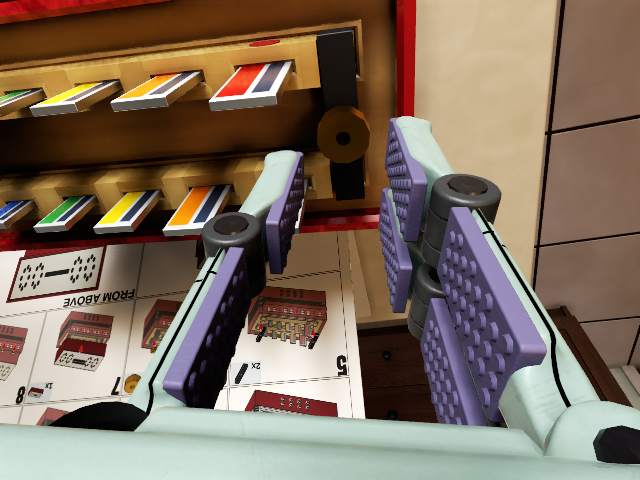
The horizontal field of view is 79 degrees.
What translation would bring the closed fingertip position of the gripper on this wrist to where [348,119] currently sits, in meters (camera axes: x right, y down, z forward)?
(0.005, -0.041, 0.047)

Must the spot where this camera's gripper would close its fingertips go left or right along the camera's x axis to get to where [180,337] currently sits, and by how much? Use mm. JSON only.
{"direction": "left", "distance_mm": 32}

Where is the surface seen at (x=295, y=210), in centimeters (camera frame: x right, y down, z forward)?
(-0.8, -0.9, 12.6)

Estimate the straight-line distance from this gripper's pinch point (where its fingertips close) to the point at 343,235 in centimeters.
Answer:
22.5

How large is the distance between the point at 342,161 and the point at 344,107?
0.025 m

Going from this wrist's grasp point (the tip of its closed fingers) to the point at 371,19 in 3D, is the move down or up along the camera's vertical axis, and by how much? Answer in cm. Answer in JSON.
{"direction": "up", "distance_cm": 9.3}

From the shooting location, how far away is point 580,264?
138.2cm

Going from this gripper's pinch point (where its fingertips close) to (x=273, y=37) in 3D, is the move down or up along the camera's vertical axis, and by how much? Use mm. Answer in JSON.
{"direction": "up", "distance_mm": 86}

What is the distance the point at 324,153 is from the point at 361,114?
0.081 feet

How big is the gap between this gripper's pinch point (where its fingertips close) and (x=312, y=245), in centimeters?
22.9

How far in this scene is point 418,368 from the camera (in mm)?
1390

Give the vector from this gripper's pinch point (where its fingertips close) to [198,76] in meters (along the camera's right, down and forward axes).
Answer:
(-0.065, -0.064, 0.054)

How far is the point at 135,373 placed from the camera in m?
0.344

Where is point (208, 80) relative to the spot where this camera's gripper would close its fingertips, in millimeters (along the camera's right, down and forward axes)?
(-61, -63, 58)

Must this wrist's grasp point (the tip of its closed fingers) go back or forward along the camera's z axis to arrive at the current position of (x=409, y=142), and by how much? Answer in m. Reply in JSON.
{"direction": "back", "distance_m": 0.019}

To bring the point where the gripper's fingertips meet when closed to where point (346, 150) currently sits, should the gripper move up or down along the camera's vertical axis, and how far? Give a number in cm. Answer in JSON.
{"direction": "up", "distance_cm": 2.9}

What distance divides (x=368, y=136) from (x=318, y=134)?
0.076 ft

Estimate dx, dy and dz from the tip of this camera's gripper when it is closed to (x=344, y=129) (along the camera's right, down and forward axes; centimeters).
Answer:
(0.4, -3.7, 4.9)

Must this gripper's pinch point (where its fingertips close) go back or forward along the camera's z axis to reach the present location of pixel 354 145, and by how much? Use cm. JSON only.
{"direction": "forward", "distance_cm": 5.3}

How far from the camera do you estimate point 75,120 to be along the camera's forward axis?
22.8 cm
